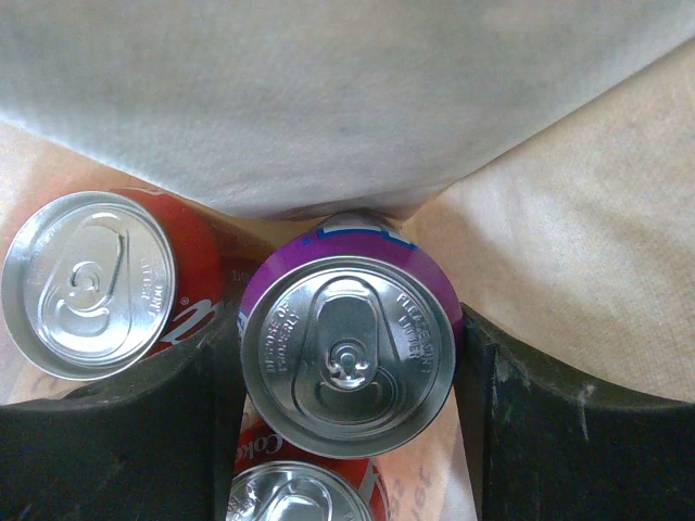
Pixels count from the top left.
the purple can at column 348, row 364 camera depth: 4.8 in
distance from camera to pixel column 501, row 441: 3.3 in
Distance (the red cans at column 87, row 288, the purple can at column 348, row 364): 3.1 in
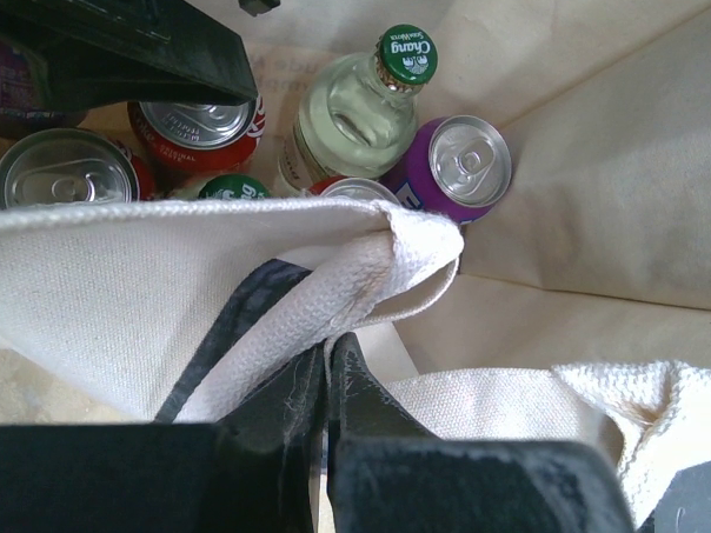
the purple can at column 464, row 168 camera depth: 10.5 in
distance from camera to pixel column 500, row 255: 13.1 in
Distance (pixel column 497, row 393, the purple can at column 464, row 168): 6.2 in
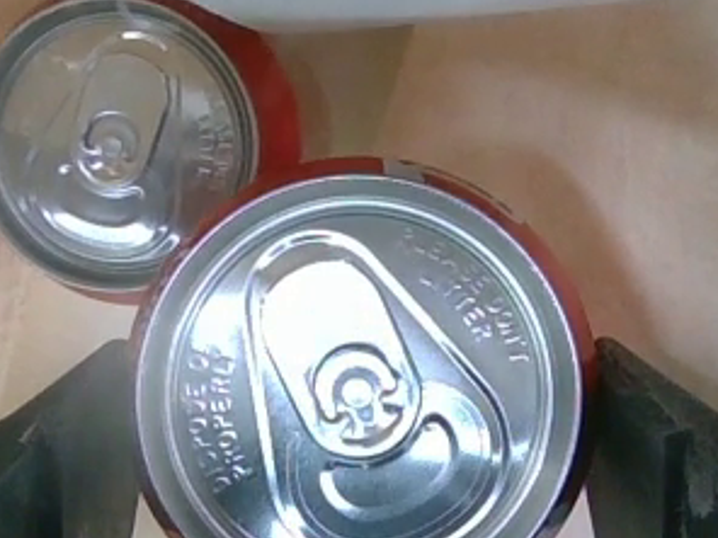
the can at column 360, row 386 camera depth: 4.7 in
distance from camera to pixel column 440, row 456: 4.8 in
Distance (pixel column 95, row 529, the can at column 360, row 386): 1.4 in
